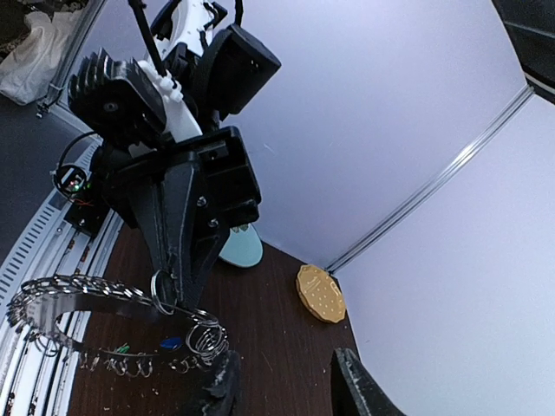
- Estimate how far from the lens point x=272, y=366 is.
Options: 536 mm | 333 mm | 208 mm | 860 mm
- 536 mm
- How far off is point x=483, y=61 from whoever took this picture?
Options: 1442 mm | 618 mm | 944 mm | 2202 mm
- 618 mm
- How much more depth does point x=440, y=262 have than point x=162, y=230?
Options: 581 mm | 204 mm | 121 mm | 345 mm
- 581 mm
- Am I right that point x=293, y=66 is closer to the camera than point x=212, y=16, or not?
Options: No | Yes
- No
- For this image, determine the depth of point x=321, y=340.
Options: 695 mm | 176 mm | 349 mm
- 695 mm
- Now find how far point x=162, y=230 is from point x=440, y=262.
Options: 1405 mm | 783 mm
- 783 mm
